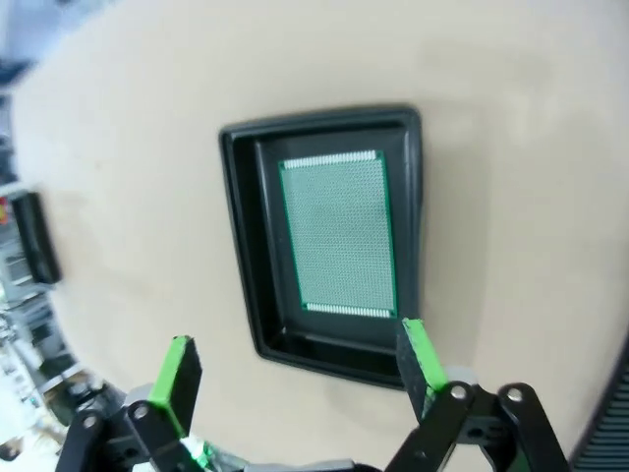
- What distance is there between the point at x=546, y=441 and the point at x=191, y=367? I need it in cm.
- Approximately 12.3 cm.
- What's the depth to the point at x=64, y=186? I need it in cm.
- It's roughly 42.9 cm from the lens.
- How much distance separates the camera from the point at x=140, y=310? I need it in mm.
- It's 418 mm away.
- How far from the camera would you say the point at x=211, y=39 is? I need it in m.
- Around 0.249 m.
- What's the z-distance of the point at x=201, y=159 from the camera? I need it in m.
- It's roughly 0.292 m from the lens.
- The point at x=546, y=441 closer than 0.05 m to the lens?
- no
